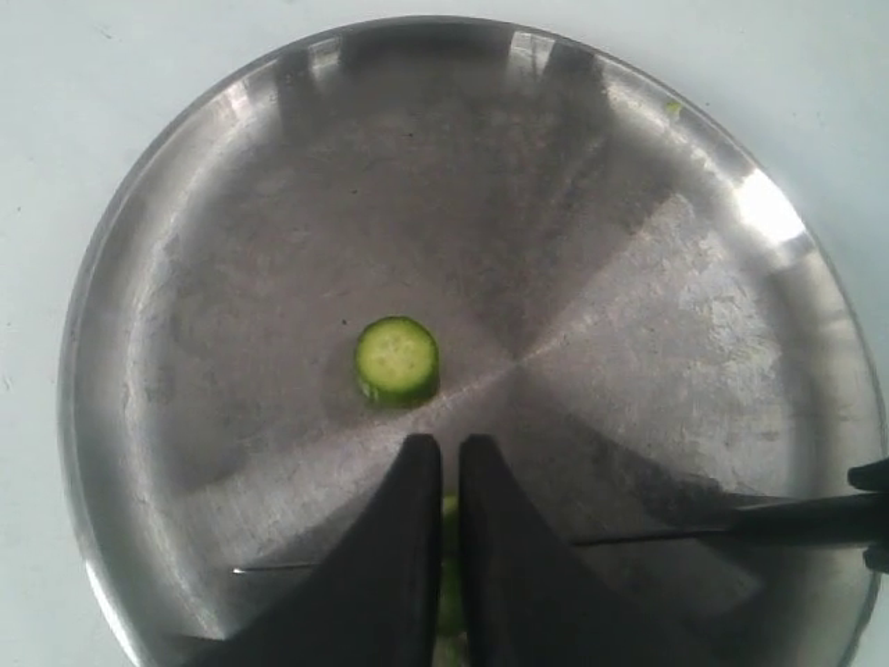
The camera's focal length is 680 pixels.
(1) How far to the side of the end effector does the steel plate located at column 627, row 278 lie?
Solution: Right: 6.6 cm.
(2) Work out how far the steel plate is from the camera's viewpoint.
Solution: 25.2 cm.
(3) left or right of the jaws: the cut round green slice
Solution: Left.
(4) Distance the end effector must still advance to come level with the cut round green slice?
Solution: 8.3 cm.
